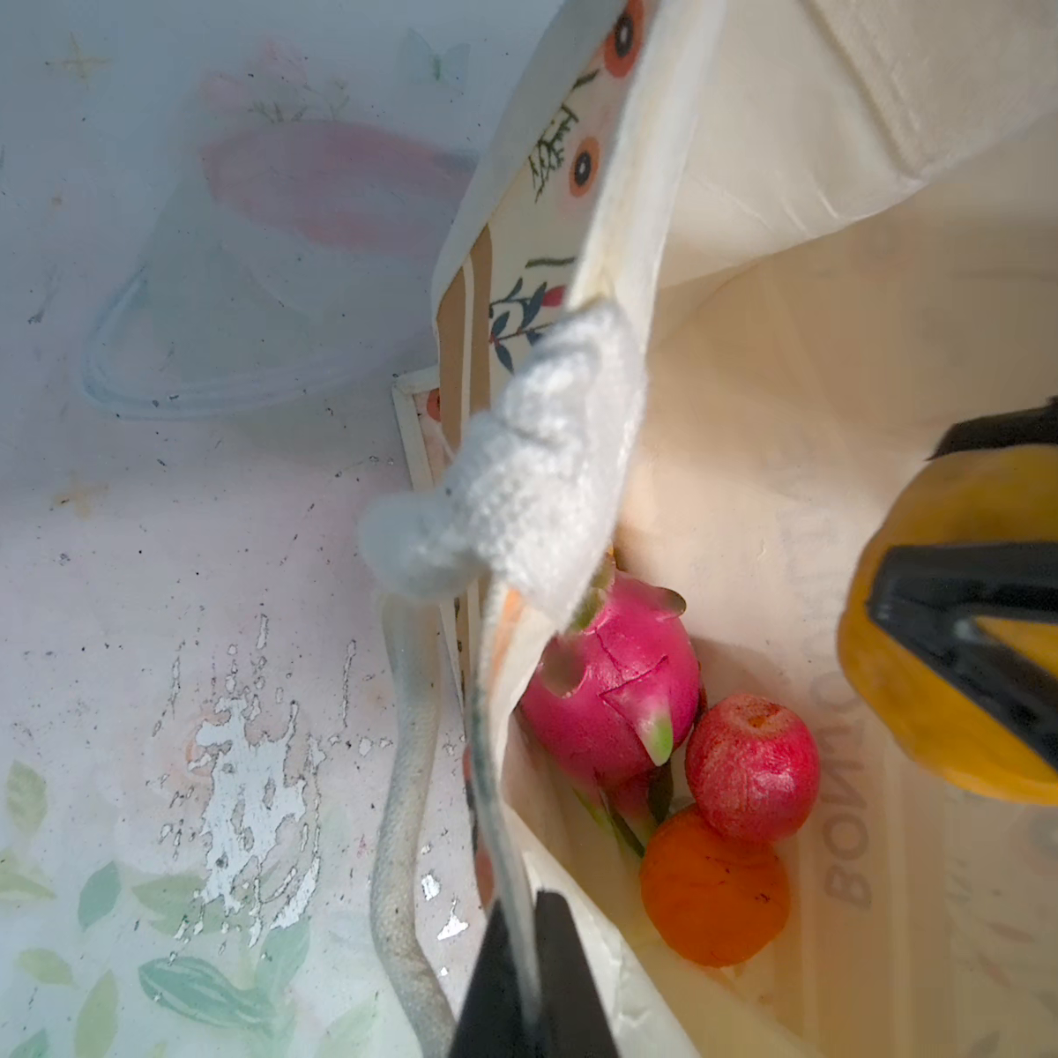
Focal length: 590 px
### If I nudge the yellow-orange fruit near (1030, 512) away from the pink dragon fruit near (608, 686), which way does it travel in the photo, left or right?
right

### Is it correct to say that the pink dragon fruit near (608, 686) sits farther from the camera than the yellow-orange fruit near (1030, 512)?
yes

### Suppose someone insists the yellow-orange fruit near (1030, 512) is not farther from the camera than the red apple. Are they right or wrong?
right

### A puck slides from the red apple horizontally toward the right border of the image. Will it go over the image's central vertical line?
no

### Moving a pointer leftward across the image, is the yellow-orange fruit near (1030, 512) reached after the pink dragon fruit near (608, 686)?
no

